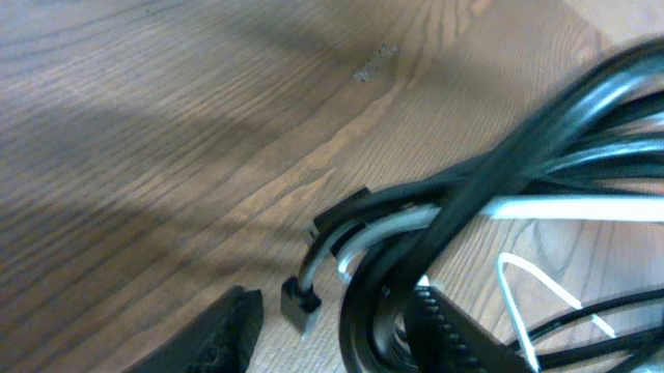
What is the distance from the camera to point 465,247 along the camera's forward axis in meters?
0.29

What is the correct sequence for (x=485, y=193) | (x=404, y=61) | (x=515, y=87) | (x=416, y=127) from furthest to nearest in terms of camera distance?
(x=515, y=87) > (x=404, y=61) > (x=416, y=127) > (x=485, y=193)

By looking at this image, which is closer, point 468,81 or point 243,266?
point 243,266

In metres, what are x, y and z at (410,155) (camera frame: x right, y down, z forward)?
(0.069, -0.028, 0.309)

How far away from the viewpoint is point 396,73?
35.4 centimetres

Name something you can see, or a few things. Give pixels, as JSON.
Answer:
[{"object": "small dark plug", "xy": [301, 304]}]

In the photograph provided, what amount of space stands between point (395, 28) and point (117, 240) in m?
0.35

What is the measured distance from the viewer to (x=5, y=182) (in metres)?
0.19

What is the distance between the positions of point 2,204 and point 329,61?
0.860 ft

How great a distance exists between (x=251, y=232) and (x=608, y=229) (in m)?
0.39

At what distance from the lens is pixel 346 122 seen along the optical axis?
29.9 centimetres

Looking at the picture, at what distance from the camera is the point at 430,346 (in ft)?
0.24

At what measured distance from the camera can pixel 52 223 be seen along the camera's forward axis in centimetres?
18.7

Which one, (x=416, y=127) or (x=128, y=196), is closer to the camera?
(x=128, y=196)

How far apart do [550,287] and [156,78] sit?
374mm

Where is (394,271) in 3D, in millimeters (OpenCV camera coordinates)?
(17, 24, 93)

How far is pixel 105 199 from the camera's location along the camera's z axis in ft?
0.66

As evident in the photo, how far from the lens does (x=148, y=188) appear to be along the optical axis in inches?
8.42
